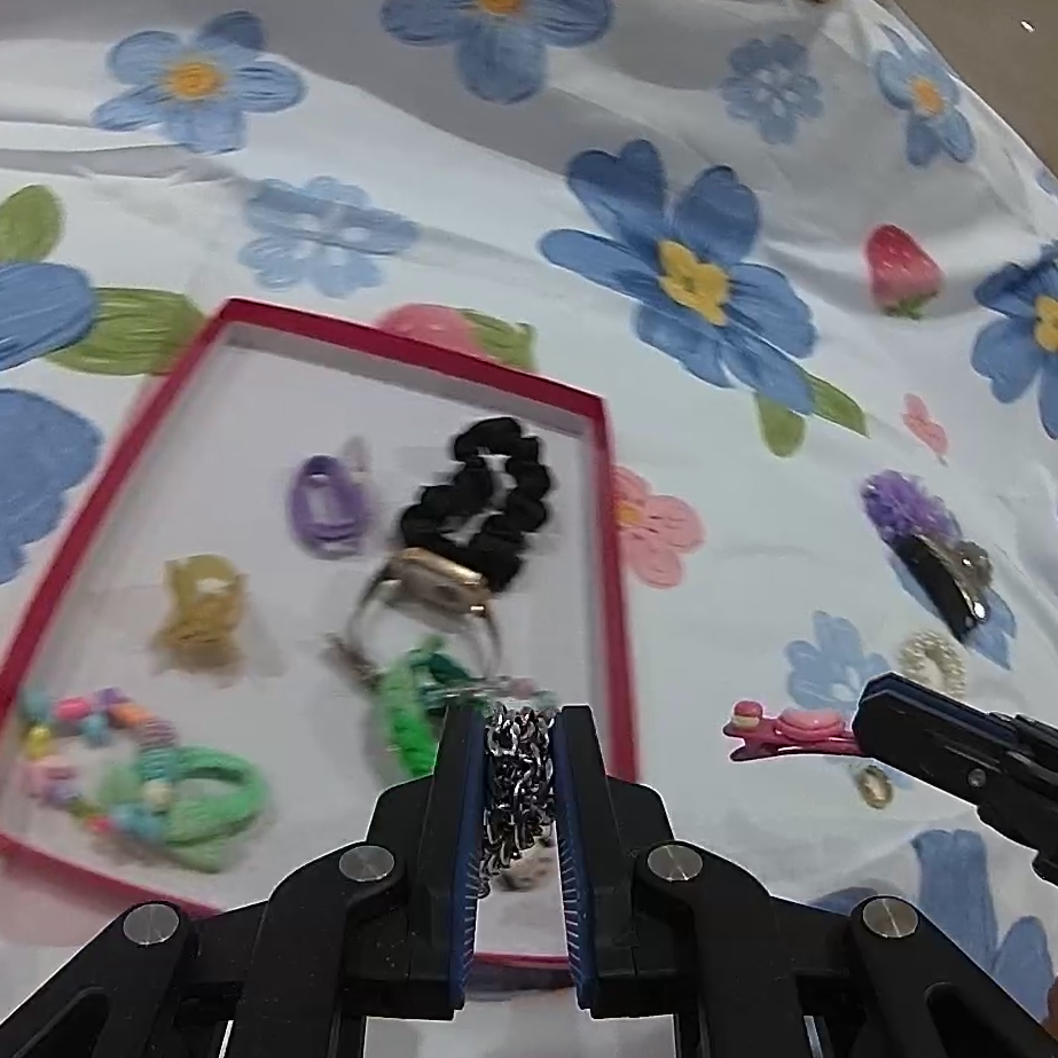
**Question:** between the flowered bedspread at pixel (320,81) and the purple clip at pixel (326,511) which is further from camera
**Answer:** The flowered bedspread is the more distant one.

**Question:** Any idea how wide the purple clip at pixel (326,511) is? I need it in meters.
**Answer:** That'd be about 0.038m.

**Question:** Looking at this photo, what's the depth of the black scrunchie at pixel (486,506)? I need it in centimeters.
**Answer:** Approximately 31.8cm.

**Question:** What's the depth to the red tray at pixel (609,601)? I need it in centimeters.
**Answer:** The depth is 29.6cm.

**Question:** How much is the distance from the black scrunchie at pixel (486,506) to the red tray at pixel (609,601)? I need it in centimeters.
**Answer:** Best guess: 7.0cm.

